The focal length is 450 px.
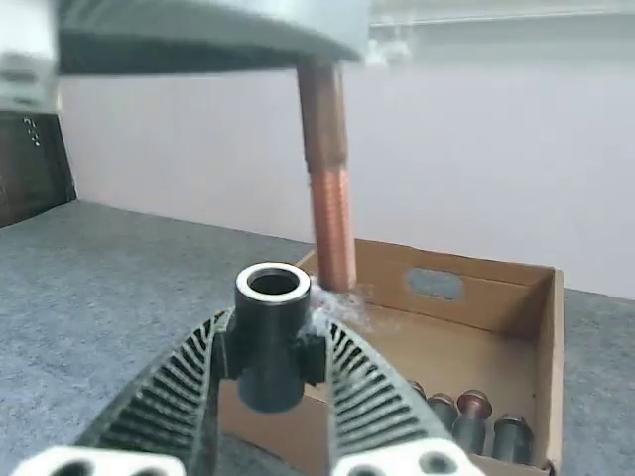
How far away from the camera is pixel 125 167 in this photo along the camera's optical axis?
27.53 inches

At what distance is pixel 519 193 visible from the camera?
0.429 meters

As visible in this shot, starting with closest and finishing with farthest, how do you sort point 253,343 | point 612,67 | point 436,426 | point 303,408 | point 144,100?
point 436,426 < point 253,343 < point 303,408 < point 612,67 < point 144,100

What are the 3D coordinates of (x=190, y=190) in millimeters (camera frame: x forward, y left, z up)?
(645, 173, 59)

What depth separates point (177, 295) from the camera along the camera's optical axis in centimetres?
46.2

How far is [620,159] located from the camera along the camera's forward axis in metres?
0.379

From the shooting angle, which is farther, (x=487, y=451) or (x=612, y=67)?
(x=612, y=67)

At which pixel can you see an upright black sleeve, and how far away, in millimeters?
(272, 327), 111 millimeters

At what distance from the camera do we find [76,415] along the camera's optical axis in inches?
12.31

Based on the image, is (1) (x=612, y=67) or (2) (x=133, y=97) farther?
(2) (x=133, y=97)

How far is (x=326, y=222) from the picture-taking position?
0.327 feet

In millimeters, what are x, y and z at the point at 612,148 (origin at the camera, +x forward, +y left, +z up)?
(379, -254, 71)

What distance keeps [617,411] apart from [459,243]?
215mm

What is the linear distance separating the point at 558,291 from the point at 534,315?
5.3 cm

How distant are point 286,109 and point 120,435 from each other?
476mm

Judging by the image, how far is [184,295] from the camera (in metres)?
0.461

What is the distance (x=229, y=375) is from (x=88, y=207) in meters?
0.730

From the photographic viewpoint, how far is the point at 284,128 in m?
0.530
